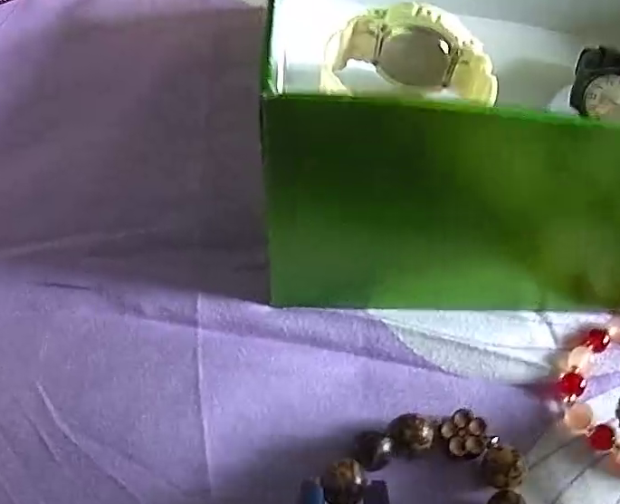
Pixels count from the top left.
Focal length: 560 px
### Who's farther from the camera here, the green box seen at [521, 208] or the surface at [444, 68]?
My answer is the surface at [444, 68].

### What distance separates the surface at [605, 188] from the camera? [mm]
120 mm.

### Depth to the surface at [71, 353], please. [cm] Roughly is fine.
Roughly 15 cm.

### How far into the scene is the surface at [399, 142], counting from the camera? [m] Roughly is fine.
Maybe 0.11 m.

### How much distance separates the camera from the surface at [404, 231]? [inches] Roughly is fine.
5 in from the camera.

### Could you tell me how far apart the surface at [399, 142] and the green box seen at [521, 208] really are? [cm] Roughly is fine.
Roughly 4 cm.

